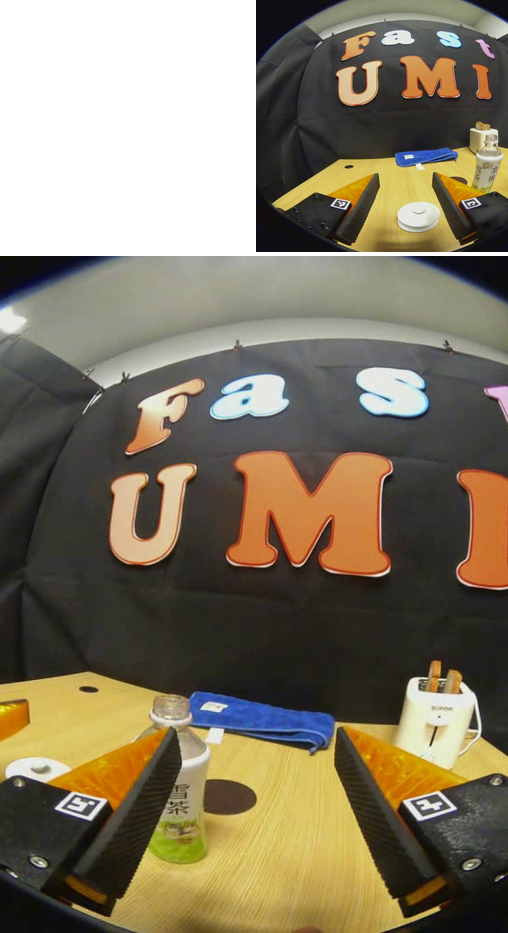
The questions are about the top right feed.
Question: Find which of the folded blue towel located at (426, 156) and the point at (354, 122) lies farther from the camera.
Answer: The point at (354, 122) is farther.

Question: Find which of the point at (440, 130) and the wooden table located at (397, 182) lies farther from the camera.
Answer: The point at (440, 130) is farther.

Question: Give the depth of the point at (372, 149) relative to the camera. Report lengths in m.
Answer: Somewhere near 0.715m.

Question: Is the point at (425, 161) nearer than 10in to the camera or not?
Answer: Nope

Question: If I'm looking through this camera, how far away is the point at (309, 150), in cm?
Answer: The camera is 68.8cm from the point at (309, 150).

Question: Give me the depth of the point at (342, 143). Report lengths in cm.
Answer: Roughly 72.9cm from the viewpoint.

